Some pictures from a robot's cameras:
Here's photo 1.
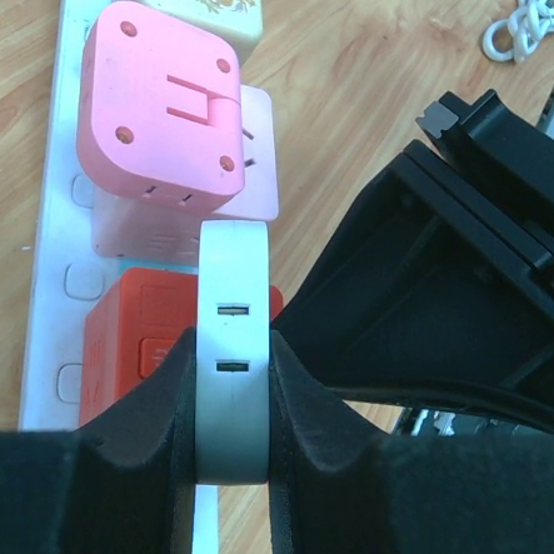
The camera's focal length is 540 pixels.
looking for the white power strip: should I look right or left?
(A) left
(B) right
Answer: A
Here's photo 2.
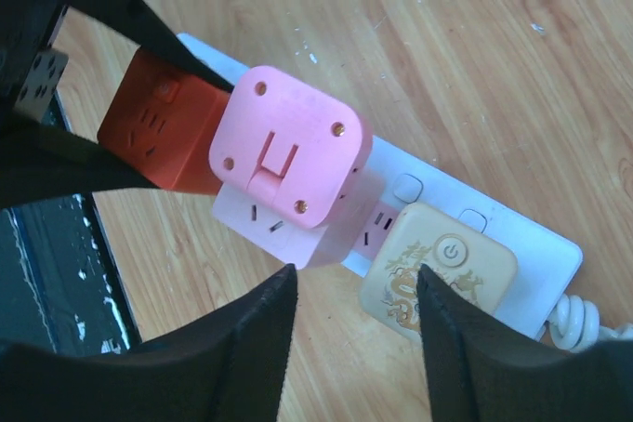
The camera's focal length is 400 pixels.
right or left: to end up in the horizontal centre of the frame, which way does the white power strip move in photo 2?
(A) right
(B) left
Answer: B
